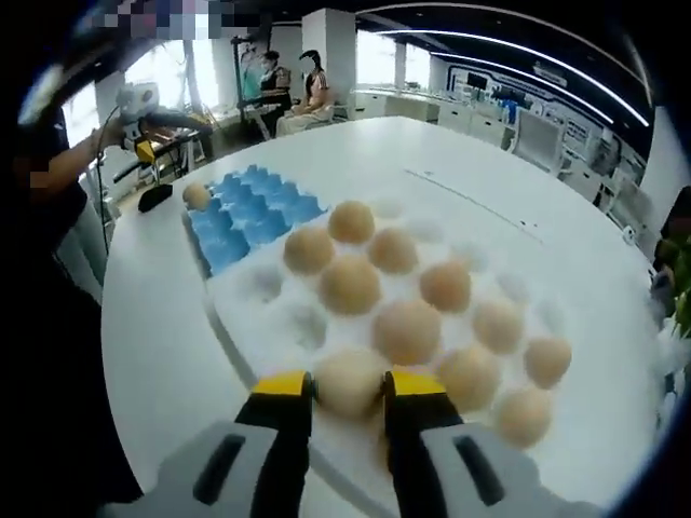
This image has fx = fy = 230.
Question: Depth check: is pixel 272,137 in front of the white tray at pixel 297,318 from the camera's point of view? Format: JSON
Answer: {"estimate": false}

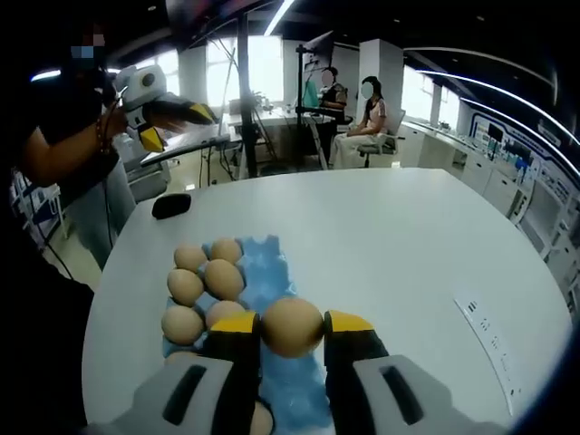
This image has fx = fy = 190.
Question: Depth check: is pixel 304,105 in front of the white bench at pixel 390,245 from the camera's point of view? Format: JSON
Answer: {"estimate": false}

